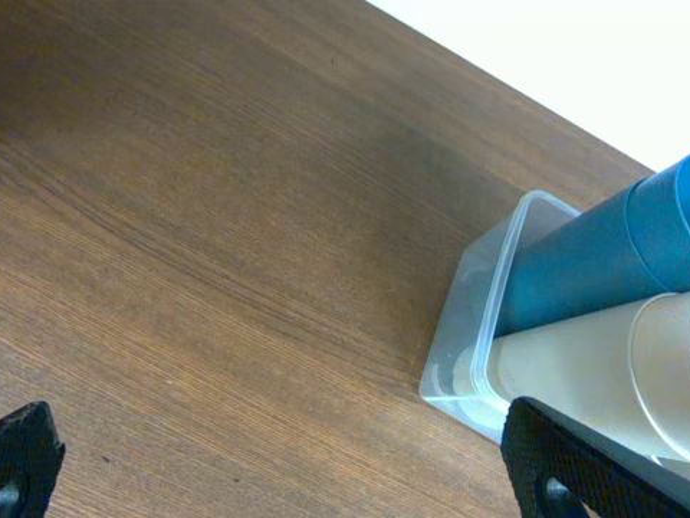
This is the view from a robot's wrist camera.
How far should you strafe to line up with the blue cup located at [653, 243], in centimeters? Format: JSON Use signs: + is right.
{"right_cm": 21.3}
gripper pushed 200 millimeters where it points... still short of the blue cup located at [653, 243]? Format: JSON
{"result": false}
